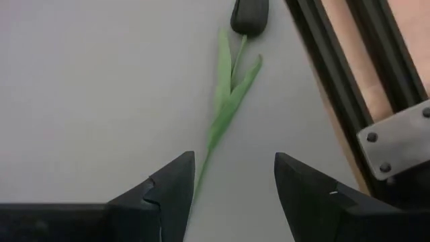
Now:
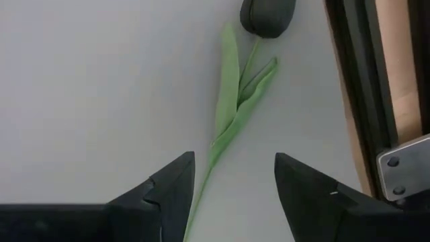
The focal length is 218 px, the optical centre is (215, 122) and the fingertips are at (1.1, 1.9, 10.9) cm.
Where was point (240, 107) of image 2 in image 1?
[233, 91]
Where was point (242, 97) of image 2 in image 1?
[234, 83]
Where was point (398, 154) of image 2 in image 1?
[375, 130]
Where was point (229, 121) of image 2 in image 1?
[224, 103]
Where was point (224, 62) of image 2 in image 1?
[218, 55]
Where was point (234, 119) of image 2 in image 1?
[228, 100]
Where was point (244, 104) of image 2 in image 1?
[236, 89]
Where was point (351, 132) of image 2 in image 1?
[332, 120]
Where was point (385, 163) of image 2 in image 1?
[365, 138]
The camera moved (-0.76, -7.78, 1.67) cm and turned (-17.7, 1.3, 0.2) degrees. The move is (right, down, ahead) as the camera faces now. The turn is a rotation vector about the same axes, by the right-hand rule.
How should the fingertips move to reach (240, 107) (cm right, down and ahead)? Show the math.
Match in image 1: (233, 91)
Lens distortion: small
With the camera's turn undone = (233, 91) rotated by (17.7, -1.3, -0.2) degrees = (229, 17)
Parallax in y = 17 - 107 = -90 px
Pixels from centre = 17 - 122 = -105 px
Depth = (focal length × move down - pixels from centre × move ahead) / parallax = (218 × (-7.78) - (-105) × 1.67) / (-90) = (-1696.04 - (-175.35)) / (-90) = -1520.69 / (-90) = 16.9 cm
Right of the camera = (x - centre x) × depth / focal length = (240 - 215) × 16.9 / 218 = 1.9 cm
Down from the camera = (y - centre y) × depth / focal length = (107 - 122) × 16.9 / 218 = -1.2 cm
Offset = (right, down, depth) - fingertips = (1.9, -1.2, 16.9) - (1.1, 1.9, 10.9) = (0.8, -3.1, 6.0) cm
Between the fingers? no
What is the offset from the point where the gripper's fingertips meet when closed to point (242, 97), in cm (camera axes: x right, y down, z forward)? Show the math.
Match in image 1: (234, 83)
Lens distortion: small
With the camera's turn undone = (234, 83) rotated by (17.7, -1.3, -0.2) degrees = (231, 7)
Parallax in y = 7 - 97 = -90 px
Pixels from centre = 7 - 122 = -115 px
Depth = (focal length × move down - pixels from centre × move ahead) / parallax = (218 × (-7.78) - (-115) × 1.67) / (-90) = (-1696.04 - (-192.05)) / (-90) = -1503.99 / (-90) = 16.7 cm
Right of the camera = (x - centre x) × depth / focal length = (242 - 215) × 16.7 / 218 = 2.1 cm
Down from the camera = (y - centre y) × depth / focal length = (97 - 122) × 16.7 / 218 = -1.9 cm
Offset = (right, down, depth) - fingertips = (2.1, -1.9, 16.7) - (1.1, 1.9, 10.9) = (1.0, -3.8, 5.8) cm
Between the fingers? no
